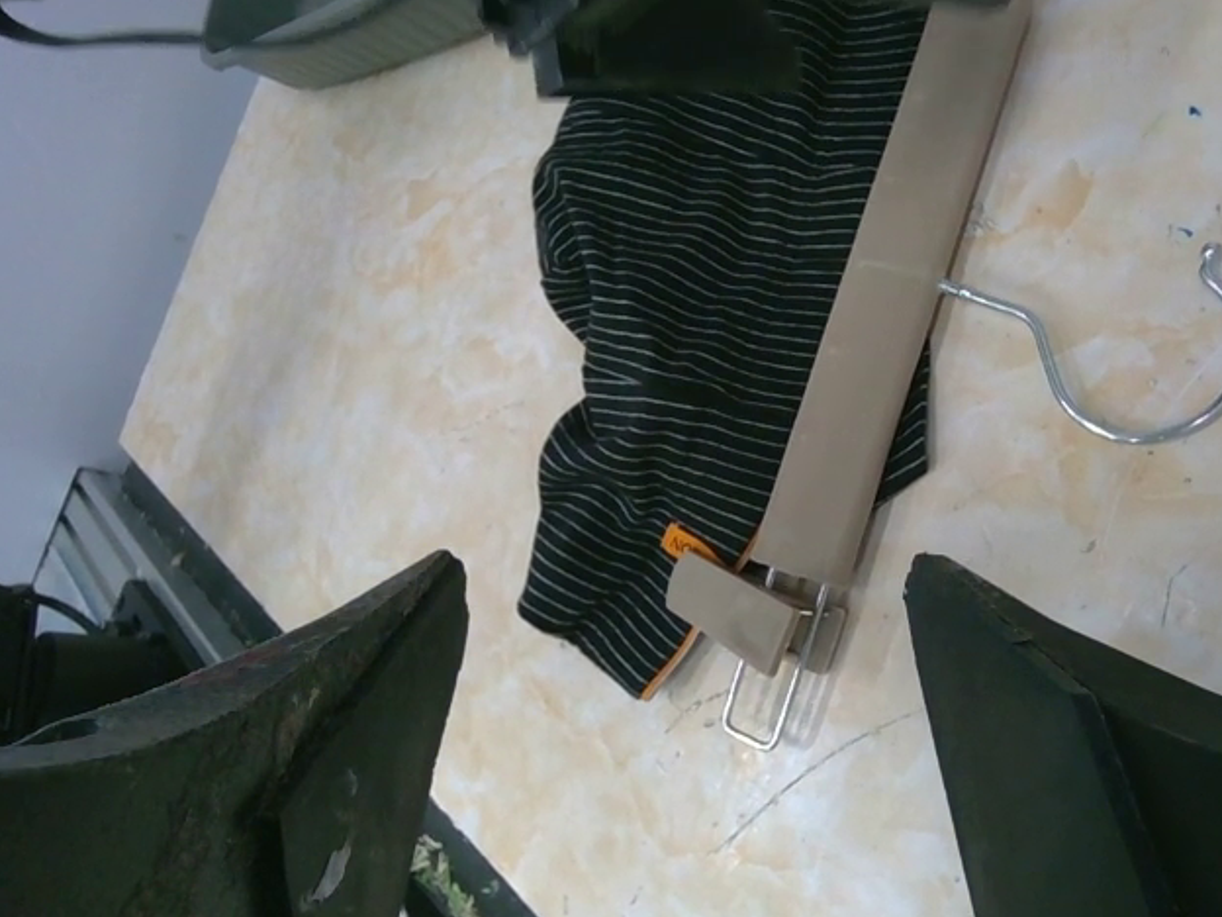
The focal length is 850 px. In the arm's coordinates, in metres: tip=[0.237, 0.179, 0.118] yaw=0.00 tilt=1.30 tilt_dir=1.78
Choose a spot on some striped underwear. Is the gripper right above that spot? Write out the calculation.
Striped underwear: pixel (696, 189)
Where the gripper would land: (937, 643)
Offset right in the picture: about -0.057 m
Offset up in the picture: about 0.154 m
Picture right, in the arm's axes = (cos(yaw), sin(yaw)) = (cos(0.00), sin(0.00)) = (1.000, 0.000)
Picture up, in the arm's axes = (-sin(yaw), cos(yaw)) = (0.000, 1.000)
Move = offset right * picture right + offset up * picture up = -0.057 * (1.000, 0.000) + 0.154 * (0.000, 1.000) = (-0.057, 0.154) m
New position = tip + move = (0.237, 0.179) + (-0.057, 0.154) = (0.180, 0.333) m
Length of the move = sqrt((-0.057)^2 + 0.154^2) = 0.164 m
Lined up (within 0.02 m)? 0.164 >= 0.02, so no
